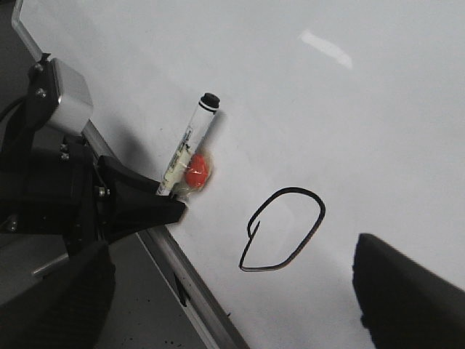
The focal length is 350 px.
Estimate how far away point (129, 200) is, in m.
0.276
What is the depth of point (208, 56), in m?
0.305
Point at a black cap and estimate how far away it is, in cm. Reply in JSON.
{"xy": [208, 99], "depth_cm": 26.8}
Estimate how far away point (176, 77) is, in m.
0.332
